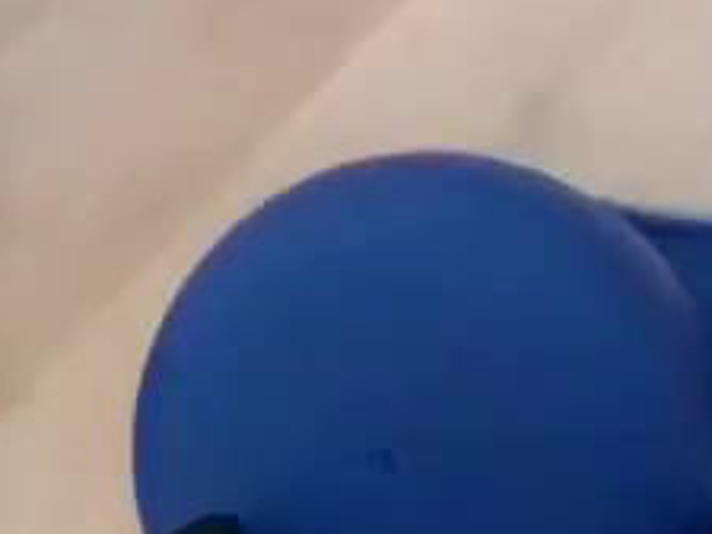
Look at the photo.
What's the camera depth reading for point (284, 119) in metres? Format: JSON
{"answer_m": 0.170}
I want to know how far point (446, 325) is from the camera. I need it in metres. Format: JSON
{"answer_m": 0.116}
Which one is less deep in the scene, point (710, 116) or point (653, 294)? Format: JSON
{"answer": "point (653, 294)"}
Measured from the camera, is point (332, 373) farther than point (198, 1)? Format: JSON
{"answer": false}
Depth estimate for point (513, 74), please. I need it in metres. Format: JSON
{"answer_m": 0.159}
